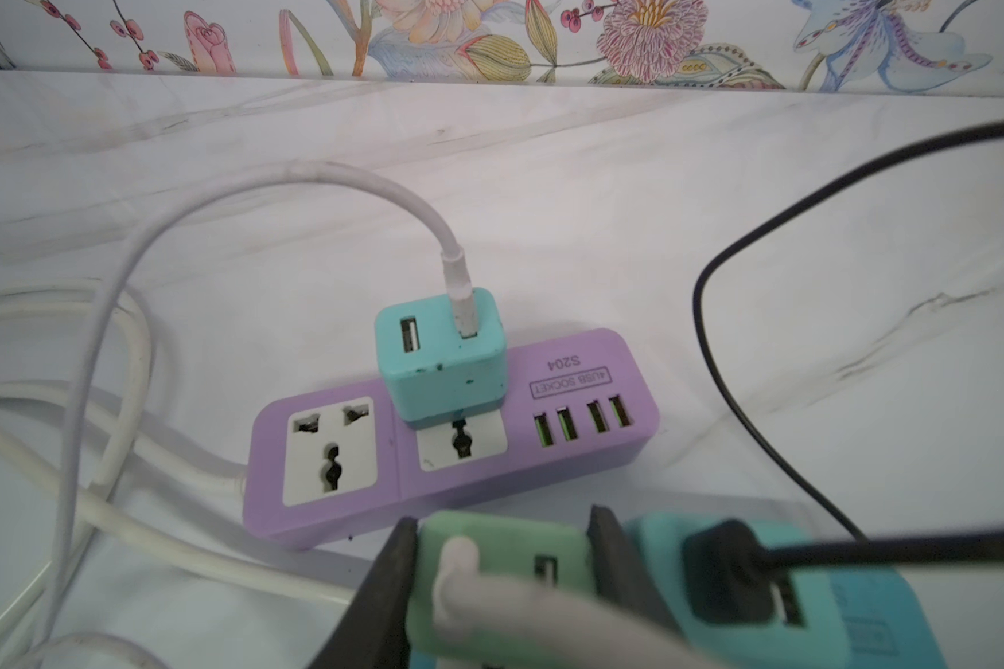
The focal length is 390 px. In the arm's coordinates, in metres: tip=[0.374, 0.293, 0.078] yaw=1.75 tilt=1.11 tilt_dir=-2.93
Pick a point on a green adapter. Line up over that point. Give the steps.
Green adapter: at (512, 540)
Going straight down, the gripper lands at: (489, 545)
Offset right in the picture ≈ 0.006 m
Offset up in the picture ≈ -0.001 m
Picture right, in the arm's axes = (cos(yaw), sin(yaw)) = (cos(1.75), sin(1.75)) = (-0.178, 0.984)
Picture up, in the arm's axes = (-sin(yaw), cos(yaw)) = (-0.984, -0.178)
Move = offset right · picture right + offset up · picture up = 0.006 · (-0.178, 0.984) + (-0.001) · (-0.984, -0.178) = (0.000, 0.006) m
Target = tip + move = (0.374, 0.293) + (0.000, 0.006) = (0.374, 0.299) m
Distance to move = √(0.000² + 0.006²) = 0.006 m
Lined up before moving (within 0.02 m)? 0.006 < 0.02, so yes
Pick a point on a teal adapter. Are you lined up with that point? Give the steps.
Teal adapter: at (441, 353)
Going straight down, the gripper lands at: (489, 545)
Offset right in the picture ≈ -0.015 m
Offset up in the picture ≈ 0.048 m
Picture right, in the arm's axes = (cos(yaw), sin(yaw)) = (cos(1.75), sin(1.75)) = (-0.178, 0.984)
Picture up, in the arm's axes = (-sin(yaw), cos(yaw)) = (-0.984, -0.178)
Move = offset right · picture right + offset up · picture up = -0.015 · (-0.178, 0.984) + 0.048 · (-0.984, -0.178) = (-0.045, -0.023) m
Target = tip + move = (0.374, 0.293) + (-0.045, -0.023) = (0.329, 0.270) m
Distance to move = √((-0.045)² + (-0.023)²) = 0.051 m
Lined up (within 0.02 m)? 0.051 ≥ 0.02, so no
